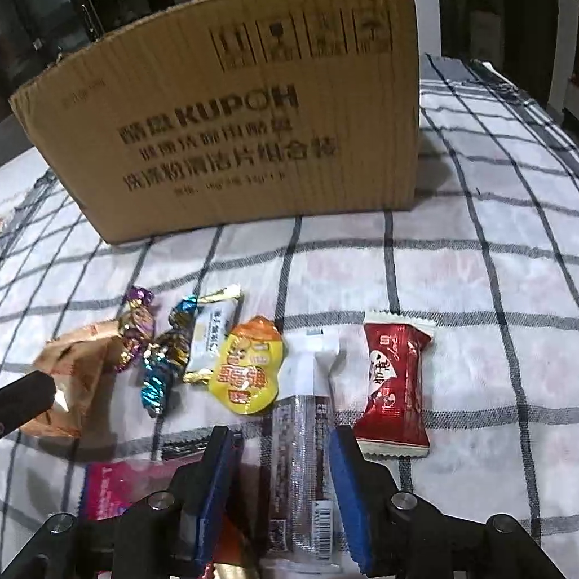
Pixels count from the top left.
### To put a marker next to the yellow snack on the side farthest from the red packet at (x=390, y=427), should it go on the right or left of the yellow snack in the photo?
left

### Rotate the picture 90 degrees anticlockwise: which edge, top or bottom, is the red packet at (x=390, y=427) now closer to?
top

